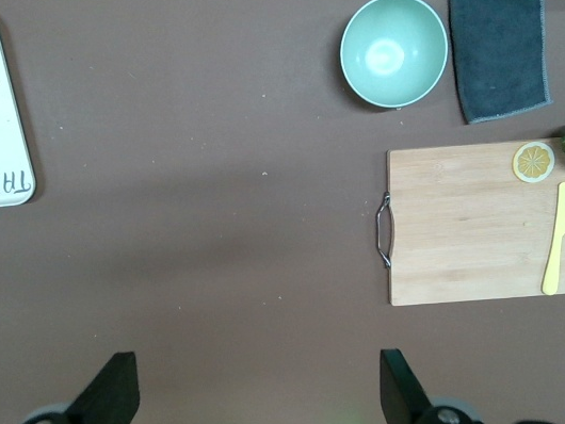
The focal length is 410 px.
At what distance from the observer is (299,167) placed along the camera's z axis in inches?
23.26

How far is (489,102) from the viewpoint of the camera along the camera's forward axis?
56.5 centimetres

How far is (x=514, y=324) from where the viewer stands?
64.6cm

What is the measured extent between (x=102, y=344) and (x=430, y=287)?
520 mm

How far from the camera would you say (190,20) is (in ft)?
1.79

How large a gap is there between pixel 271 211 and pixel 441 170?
25.1 centimetres

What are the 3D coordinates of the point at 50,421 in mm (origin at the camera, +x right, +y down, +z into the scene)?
(-60, 54, 107)

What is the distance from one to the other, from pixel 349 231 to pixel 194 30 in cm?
35.4

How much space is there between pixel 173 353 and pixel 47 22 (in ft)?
1.68

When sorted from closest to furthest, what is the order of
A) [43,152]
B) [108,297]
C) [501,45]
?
[501,45] < [43,152] < [108,297]

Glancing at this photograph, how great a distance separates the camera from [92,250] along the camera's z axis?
2.035ft

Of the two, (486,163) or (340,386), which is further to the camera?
(340,386)

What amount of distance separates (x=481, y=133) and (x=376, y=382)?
0.42 meters

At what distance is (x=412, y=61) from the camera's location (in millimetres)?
542

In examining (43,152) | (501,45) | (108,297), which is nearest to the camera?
(501,45)

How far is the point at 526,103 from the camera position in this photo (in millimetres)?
566

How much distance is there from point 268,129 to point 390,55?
0.19 metres

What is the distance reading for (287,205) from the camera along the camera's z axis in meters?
0.60

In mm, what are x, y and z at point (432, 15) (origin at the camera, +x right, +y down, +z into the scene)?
(184, -242, 498)

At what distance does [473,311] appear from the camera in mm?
641

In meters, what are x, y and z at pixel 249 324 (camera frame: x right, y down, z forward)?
(-0.051, 0.176, 0.648)

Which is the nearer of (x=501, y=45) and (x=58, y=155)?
(x=501, y=45)

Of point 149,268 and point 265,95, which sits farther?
point 149,268
